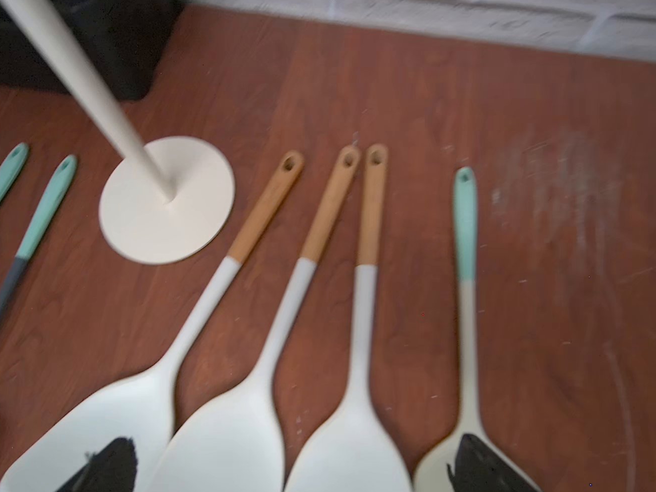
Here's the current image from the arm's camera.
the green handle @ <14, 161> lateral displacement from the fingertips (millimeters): left: 307
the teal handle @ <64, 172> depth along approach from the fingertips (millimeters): 293
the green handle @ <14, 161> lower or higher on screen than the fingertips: higher
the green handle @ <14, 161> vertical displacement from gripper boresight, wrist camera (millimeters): up: 19
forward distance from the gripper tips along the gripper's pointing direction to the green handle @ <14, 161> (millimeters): 307
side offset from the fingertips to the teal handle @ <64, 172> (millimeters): left: 246
